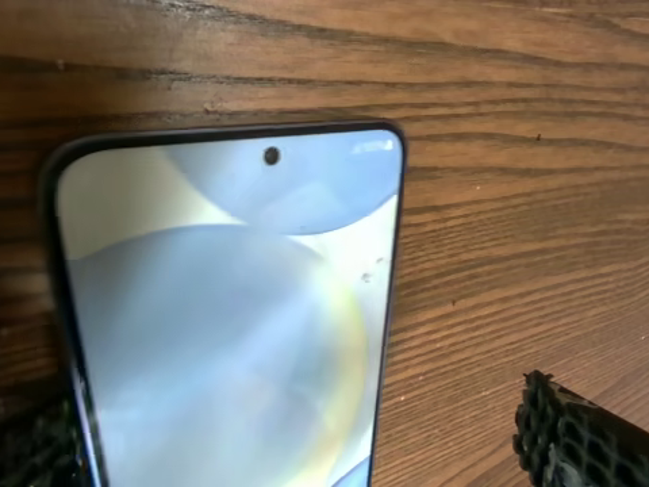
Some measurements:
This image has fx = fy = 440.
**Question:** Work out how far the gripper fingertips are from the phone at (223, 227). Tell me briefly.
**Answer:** 4.2 cm in a straight line.

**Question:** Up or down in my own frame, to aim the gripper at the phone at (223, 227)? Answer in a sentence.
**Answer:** Shift up.

